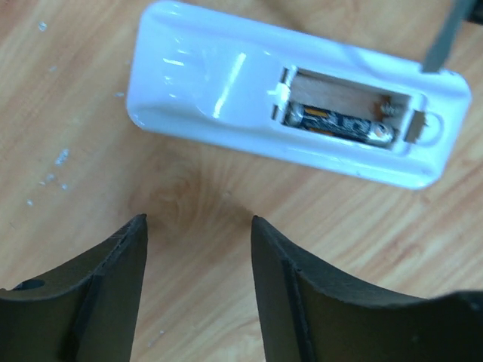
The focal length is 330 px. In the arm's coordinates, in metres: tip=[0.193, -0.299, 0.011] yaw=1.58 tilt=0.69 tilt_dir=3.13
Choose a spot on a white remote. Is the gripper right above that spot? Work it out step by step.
White remote: pixel (216, 75)
Spot straight below the gripper: (198, 219)
Error right in the picture ~ 0.006 m
Error up in the picture ~ 0.063 m
Picture right, in the arm's axes = (cos(yaw), sin(yaw)) = (cos(1.58), sin(1.58)) = (-0.009, 1.000)
Picture up, in the arm's axes = (-sin(yaw), cos(yaw)) = (-1.000, -0.009)
Move = error right * picture right + error up * picture up = 0.006 * (-0.009, 1.000) + 0.063 * (-1.000, -0.009) = (-0.063, 0.005) m
Goal = tip + move = (0.193, -0.299) + (-0.063, 0.005) = (0.130, -0.294) m
Length of the move = sqrt((-0.063)**2 + 0.005**2) = 0.063 m
Lined up (within 0.02 m)? 0.063 >= 0.02, so no
